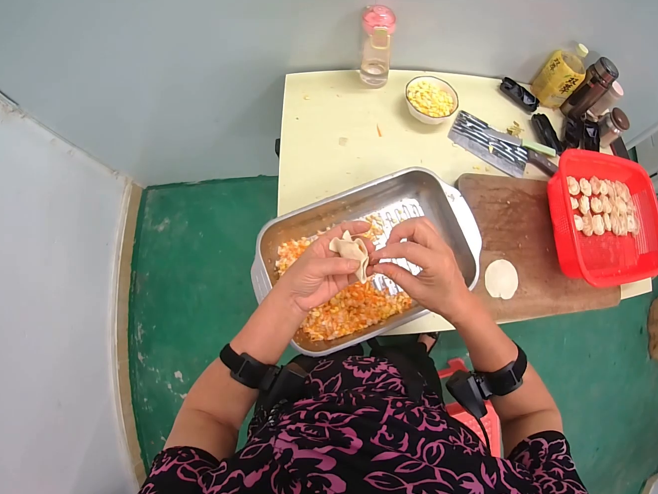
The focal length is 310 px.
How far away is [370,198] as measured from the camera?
58.1 centimetres

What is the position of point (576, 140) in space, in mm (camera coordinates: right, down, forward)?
(629, -270, 556)

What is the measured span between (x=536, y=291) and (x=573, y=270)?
0.296 ft

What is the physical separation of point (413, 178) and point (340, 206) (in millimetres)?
148

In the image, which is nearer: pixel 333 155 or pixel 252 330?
pixel 252 330

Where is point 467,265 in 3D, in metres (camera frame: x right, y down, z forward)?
(0.244, 0.033, 0.504)

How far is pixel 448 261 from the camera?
284 mm

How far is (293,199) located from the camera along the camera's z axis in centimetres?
58.6

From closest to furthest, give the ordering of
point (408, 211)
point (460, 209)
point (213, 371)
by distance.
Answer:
point (213, 371), point (460, 209), point (408, 211)

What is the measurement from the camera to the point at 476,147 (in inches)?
23.09

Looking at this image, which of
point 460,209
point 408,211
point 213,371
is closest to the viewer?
point 213,371

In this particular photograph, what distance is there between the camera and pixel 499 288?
0.505 meters

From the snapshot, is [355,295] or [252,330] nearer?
[252,330]

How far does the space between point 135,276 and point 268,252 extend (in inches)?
44.97

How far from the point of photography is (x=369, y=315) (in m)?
0.506

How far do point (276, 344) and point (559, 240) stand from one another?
54.3cm

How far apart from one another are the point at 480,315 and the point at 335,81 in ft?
1.917

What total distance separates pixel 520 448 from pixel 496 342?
133 mm

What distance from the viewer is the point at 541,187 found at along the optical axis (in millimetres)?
531

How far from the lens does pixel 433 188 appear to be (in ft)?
1.731

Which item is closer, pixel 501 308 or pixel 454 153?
pixel 501 308

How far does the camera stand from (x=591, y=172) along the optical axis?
0.500 meters

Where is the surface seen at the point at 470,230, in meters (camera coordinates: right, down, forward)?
(0.245, -0.028, 0.492)
